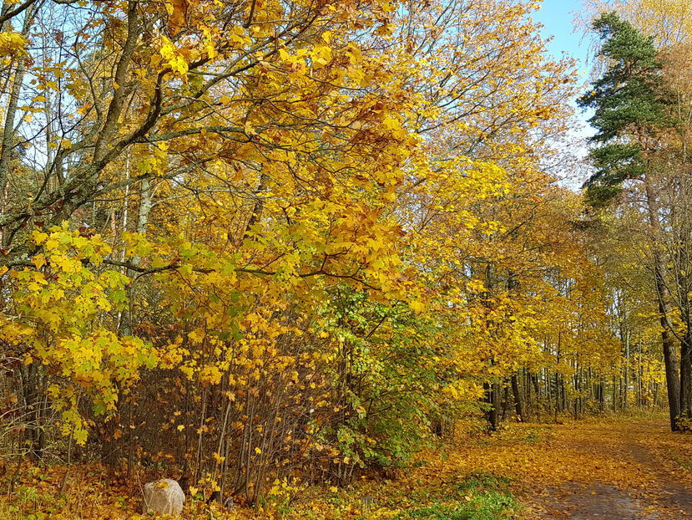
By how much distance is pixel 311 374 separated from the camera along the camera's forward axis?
23.8 ft

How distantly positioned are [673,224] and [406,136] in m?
15.1

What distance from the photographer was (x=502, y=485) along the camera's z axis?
31.0 feet

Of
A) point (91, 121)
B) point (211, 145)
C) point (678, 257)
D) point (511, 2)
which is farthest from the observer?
point (678, 257)

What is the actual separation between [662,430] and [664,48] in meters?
12.7

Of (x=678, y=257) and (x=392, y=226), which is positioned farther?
(x=678, y=257)

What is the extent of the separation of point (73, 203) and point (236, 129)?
1414 millimetres

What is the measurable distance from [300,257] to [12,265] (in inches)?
85.2

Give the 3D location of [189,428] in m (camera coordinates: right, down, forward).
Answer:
(-1.99, 2.12, 6.69)

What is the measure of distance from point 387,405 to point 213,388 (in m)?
3.38

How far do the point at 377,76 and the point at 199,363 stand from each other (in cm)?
428

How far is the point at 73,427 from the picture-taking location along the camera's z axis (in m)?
5.17

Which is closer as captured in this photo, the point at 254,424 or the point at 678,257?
the point at 254,424

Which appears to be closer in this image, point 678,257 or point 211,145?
point 211,145

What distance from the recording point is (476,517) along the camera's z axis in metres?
6.85

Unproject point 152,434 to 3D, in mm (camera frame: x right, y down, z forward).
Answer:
(-2537, 2273, 6901)

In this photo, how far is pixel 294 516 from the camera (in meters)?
6.69

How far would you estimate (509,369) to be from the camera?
50.9ft

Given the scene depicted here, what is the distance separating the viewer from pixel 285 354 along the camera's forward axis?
7048 millimetres

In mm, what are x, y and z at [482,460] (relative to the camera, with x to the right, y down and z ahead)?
(3042, 4495, 12464)

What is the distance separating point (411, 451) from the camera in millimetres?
9436

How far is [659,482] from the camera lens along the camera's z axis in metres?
10.2

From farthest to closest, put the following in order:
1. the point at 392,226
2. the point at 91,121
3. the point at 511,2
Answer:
the point at 511,2
the point at 91,121
the point at 392,226
